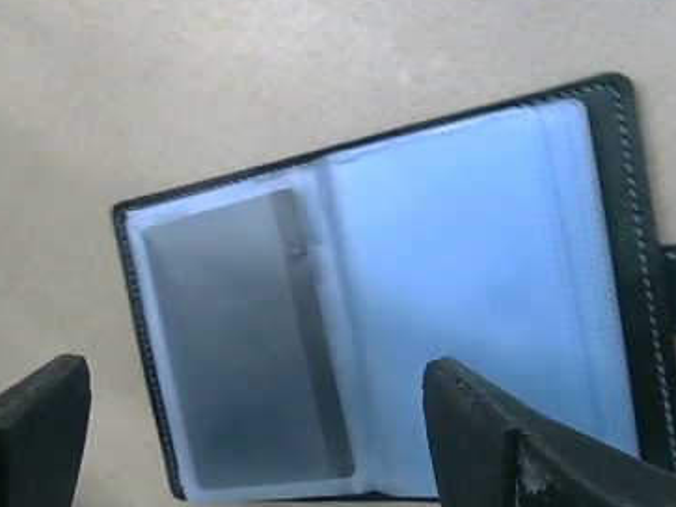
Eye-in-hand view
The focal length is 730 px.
> What's the fingertip-to-target distance if the target is the small black bifold card holder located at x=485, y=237 in cm? No need to be exact.
7
